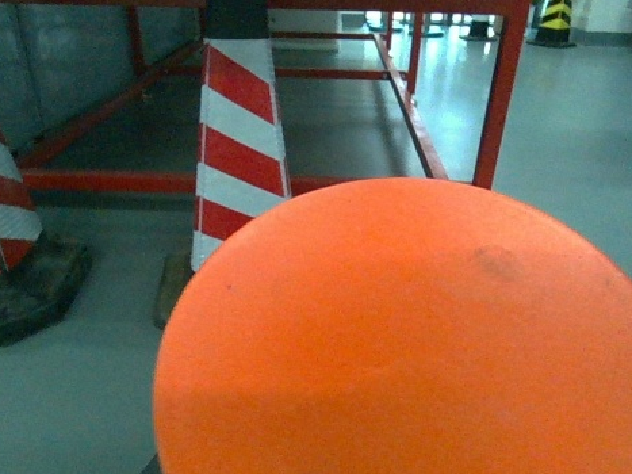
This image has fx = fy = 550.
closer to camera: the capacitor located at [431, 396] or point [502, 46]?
The capacitor located at [431, 396].
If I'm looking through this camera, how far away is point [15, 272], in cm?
104.8 cm.
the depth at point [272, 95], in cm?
95.2 cm.
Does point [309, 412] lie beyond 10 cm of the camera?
No.
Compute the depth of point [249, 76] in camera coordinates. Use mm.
930 mm.
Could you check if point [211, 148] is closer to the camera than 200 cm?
Yes.
